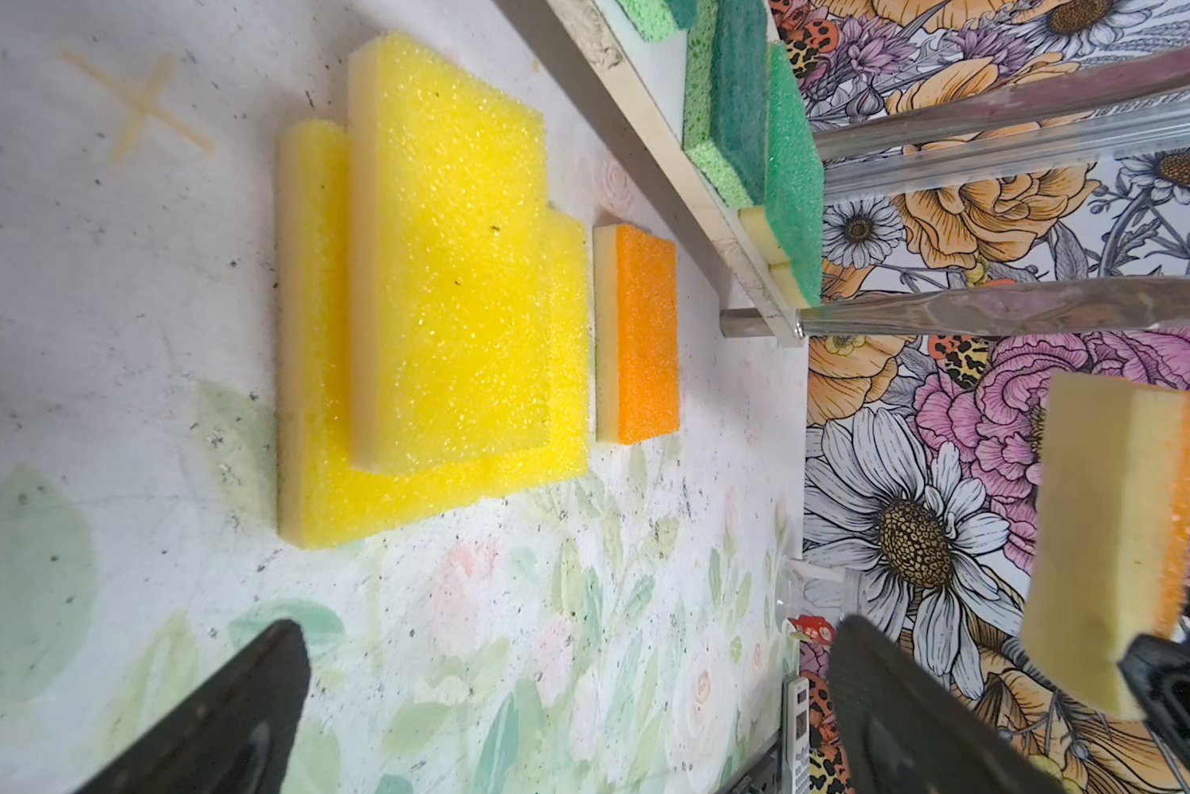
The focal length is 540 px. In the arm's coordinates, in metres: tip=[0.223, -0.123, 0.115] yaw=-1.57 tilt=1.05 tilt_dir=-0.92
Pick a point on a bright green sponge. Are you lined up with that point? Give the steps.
Bright green sponge: pixel (784, 226)
Where the gripper would land if it went straight down: (262, 553)
Gap right in the picture ≈ 0.265 m
Gap up in the picture ≈ 0.141 m
Picture right, in the arm's axes = (cos(yaw), sin(yaw)) = (cos(-1.57), sin(-1.57)) = (0.001, -1.000)
Picture up, in the arm's axes = (-sin(yaw), cos(yaw)) = (1.000, 0.001)
Move = gap right × picture right + gap up × picture up = 0.265 × (0.001, -1.000) + 0.141 × (1.000, 0.001) = (0.141, -0.265) m
New position = tip + move = (0.223, -0.123) + (0.141, -0.265) = (0.364, -0.388) m
Length of the move = √(0.141² + (-0.265)²) = 0.300 m
Lined up (within 0.02 m)? 0.300 ≥ 0.02, so no
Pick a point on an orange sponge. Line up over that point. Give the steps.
Orange sponge: pixel (636, 258)
Where the gripper would land if it went straight down: (262, 553)
Gap right in the picture ≈ 0.186 m
Gap up in the picture ≈ 0.115 m
Picture right, in the arm's axes = (cos(yaw), sin(yaw)) = (cos(-1.57), sin(-1.57)) = (0.001, -1.000)
Picture up, in the arm's axes = (-sin(yaw), cos(yaw)) = (1.000, 0.001)
Move = gap right × picture right + gap up × picture up = 0.186 × (0.001, -1.000) + 0.115 × (1.000, 0.001) = (0.115, -0.186) m
New position = tip + move = (0.223, -0.123) + (0.115, -0.186) = (0.338, -0.309) m
Length of the move = √(0.115² + (-0.186)²) = 0.219 m
Lined up to begin with (within 0.02 m)? 0.219 ≥ 0.02, so no
